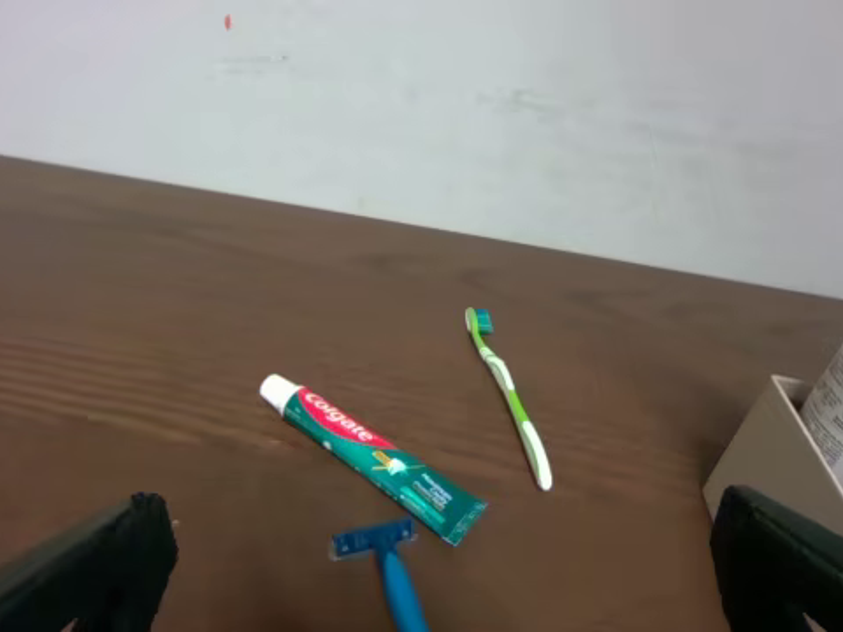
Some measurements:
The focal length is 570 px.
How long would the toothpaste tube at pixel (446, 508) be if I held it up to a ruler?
It's 145 millimeters long.
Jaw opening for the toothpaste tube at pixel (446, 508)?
Around 22 millimeters across.
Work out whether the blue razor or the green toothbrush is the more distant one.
The farther one is the green toothbrush.
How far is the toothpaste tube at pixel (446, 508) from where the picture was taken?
I'd estimate 293 millimeters.
